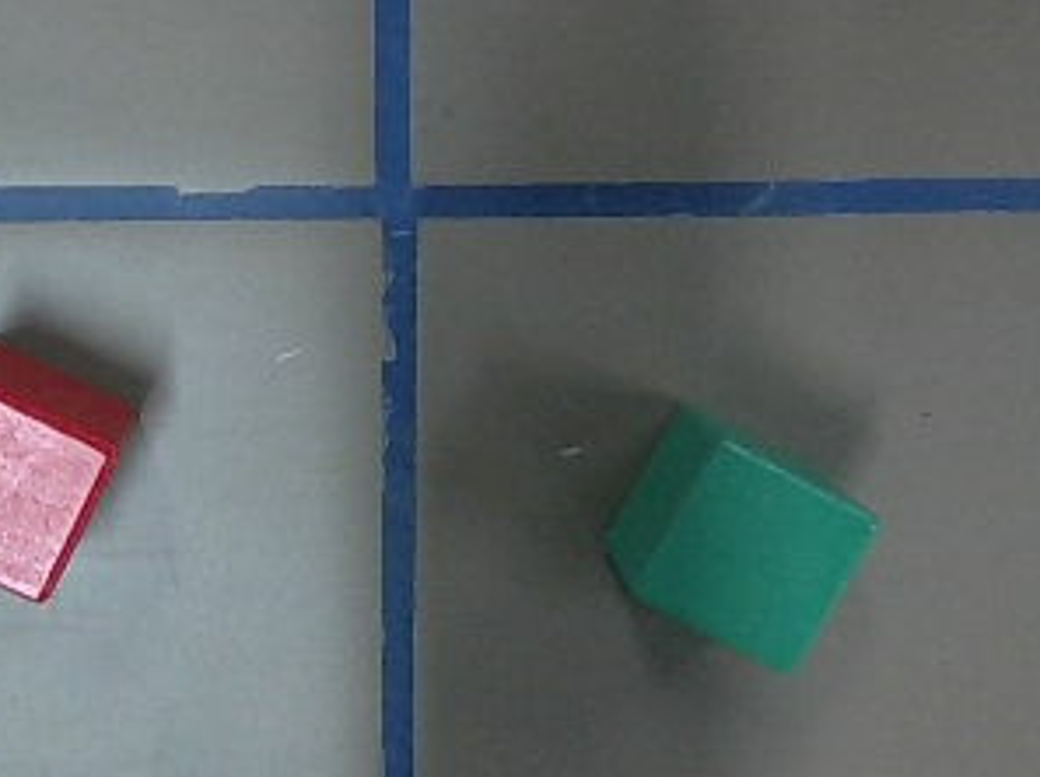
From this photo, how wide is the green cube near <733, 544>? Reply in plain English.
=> The green cube near <733, 544> is approximately 62 millimeters in width.
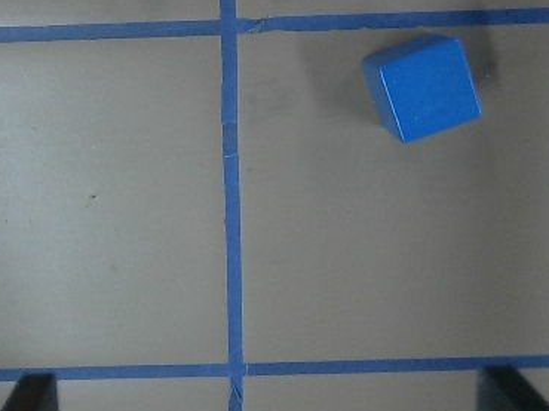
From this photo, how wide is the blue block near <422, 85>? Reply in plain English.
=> The blue block near <422, 85> is approximately 54 millimeters in width.
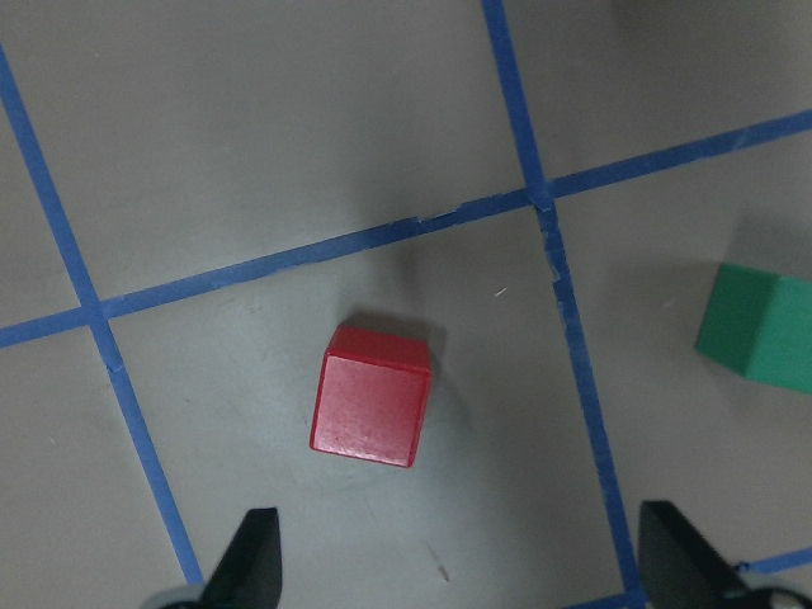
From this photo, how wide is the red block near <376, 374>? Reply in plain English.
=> The red block near <376, 374> is approximately 48 millimeters in width.
